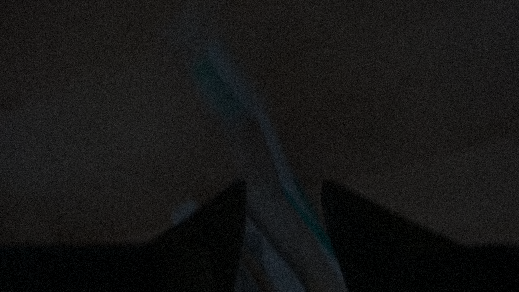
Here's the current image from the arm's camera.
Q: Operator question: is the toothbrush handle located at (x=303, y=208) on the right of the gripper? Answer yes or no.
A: Yes
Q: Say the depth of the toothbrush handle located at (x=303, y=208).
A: The camera is 5.7 inches from the toothbrush handle located at (x=303, y=208).
